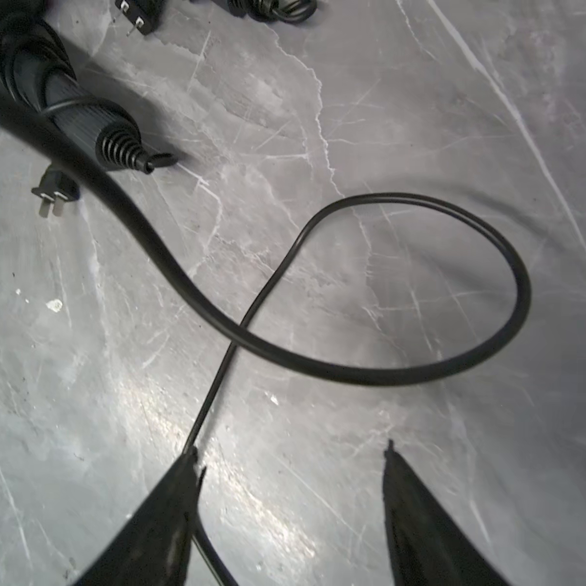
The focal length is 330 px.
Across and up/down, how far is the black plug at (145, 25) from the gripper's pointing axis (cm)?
left: 10.9 cm, then up: 14.3 cm

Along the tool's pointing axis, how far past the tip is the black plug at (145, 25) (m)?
0.254 m

